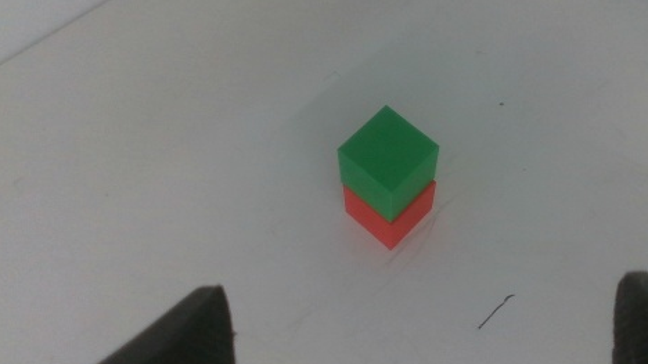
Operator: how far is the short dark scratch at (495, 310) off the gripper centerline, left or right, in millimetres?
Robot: right: 64
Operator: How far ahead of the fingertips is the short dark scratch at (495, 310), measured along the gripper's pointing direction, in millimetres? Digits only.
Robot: 308
